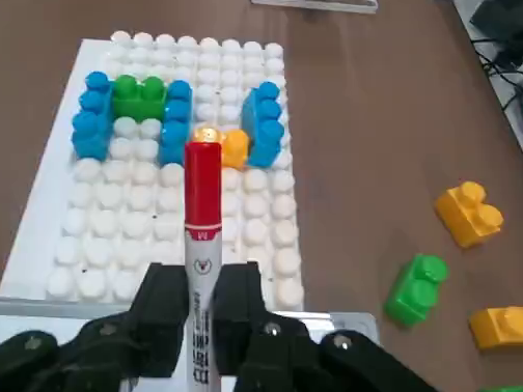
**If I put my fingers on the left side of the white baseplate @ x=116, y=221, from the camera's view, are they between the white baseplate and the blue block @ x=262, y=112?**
no

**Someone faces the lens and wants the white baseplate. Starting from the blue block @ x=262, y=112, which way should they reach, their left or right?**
right

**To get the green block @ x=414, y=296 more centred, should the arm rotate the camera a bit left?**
no

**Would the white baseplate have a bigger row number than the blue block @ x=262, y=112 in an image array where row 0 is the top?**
yes

